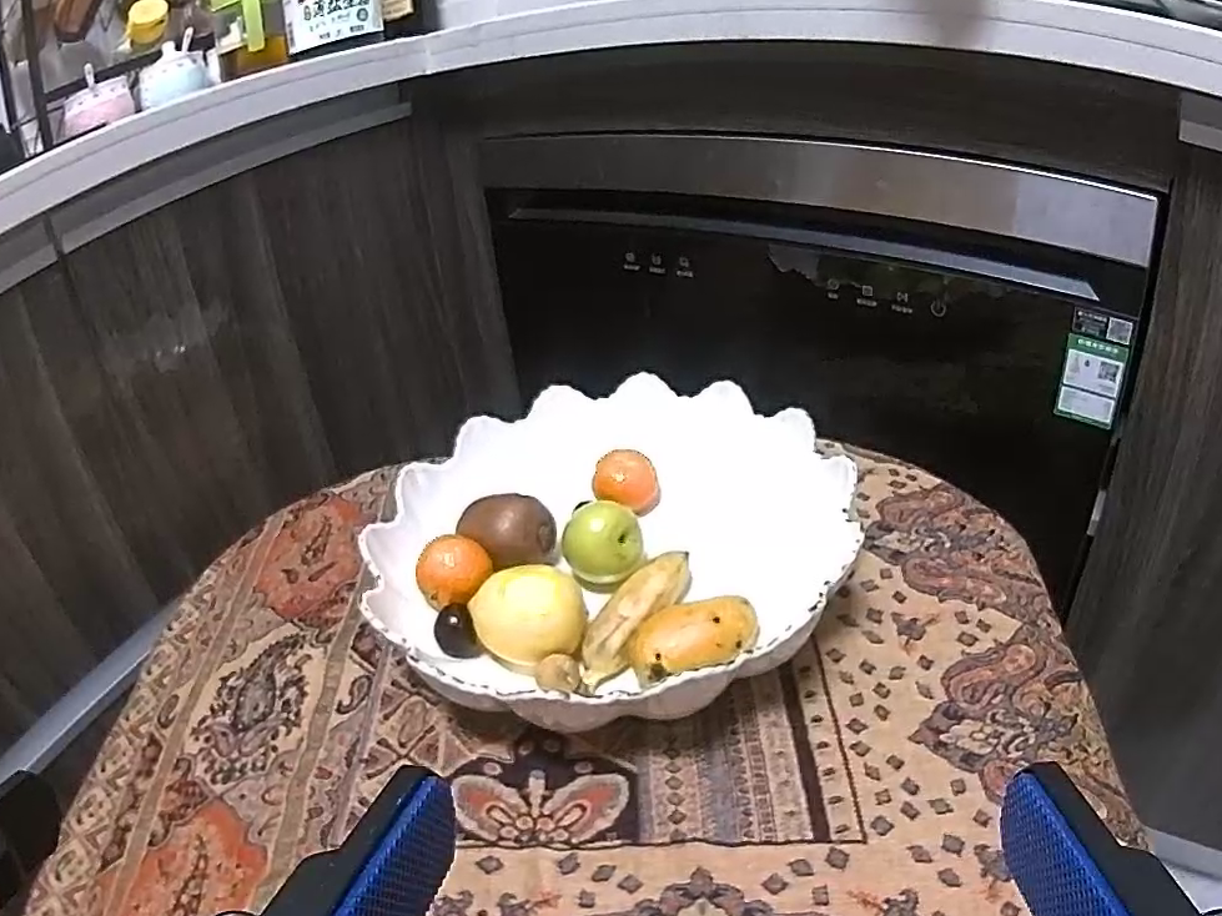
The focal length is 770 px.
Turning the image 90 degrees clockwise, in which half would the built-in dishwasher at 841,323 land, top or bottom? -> Bottom.
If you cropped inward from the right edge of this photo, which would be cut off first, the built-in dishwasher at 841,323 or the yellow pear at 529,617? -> The built-in dishwasher.
